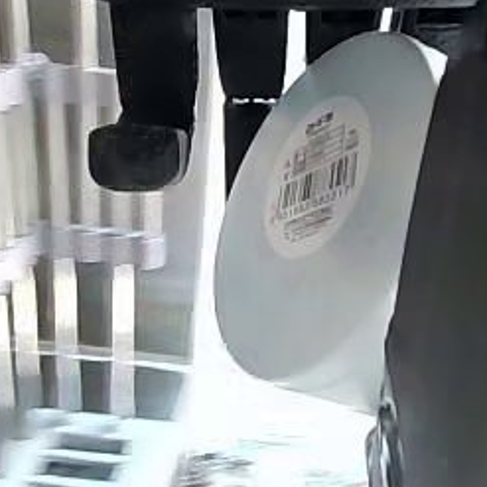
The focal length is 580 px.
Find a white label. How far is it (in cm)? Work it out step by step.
Pixel: (340, 168)
Edges: (287, 256), (350, 97)
Size in pixels = sqrt((350 - 287)^2 + (256 - 97)^2) = 171 px
True size ≈ 2.9 cm
Depth = focal length * true size / size in pixels = 580 * 2.9 / 171 = 9.8 cm
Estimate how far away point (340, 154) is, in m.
0.10
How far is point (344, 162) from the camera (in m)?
0.09
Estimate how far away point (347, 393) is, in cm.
8.2
